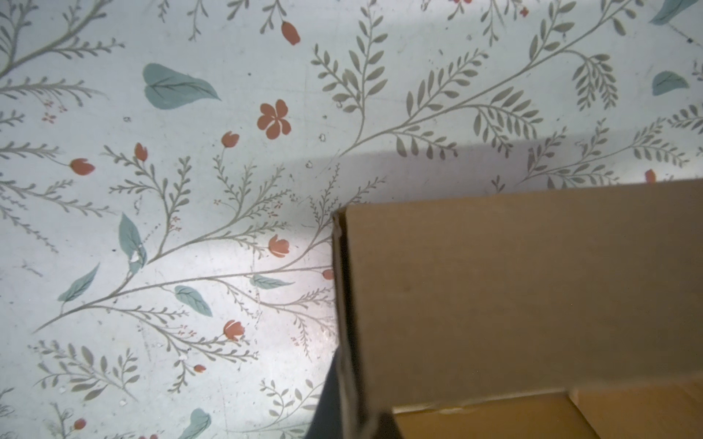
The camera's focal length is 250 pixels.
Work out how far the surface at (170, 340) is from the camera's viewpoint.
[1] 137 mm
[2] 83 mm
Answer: 1
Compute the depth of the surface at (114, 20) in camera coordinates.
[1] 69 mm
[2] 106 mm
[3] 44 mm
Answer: 2
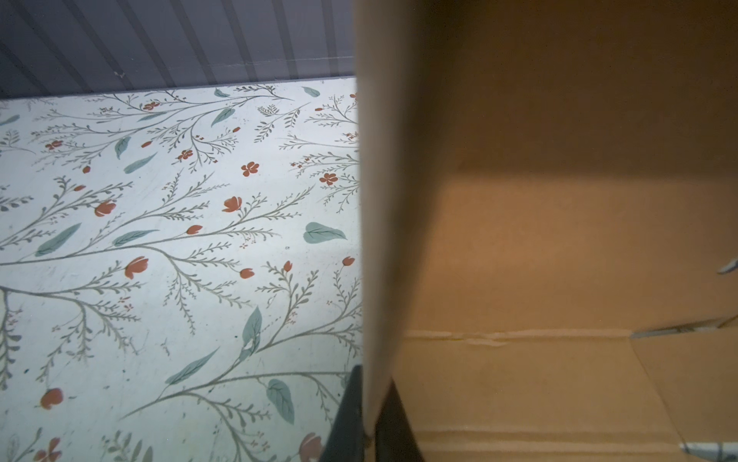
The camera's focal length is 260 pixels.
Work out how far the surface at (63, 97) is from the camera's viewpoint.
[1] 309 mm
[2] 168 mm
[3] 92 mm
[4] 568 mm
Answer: 1
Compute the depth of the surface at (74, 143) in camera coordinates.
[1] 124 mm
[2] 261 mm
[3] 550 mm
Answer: 2
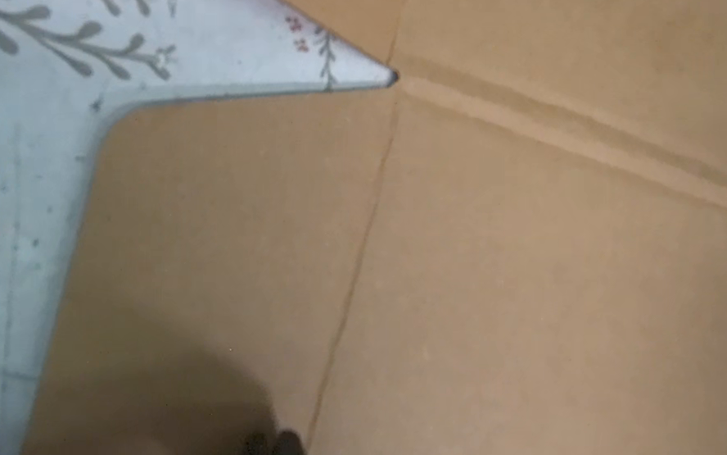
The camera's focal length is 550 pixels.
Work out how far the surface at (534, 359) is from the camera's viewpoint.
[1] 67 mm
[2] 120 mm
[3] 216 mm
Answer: 2
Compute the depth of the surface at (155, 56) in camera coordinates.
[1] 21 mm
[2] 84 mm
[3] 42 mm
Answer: 2
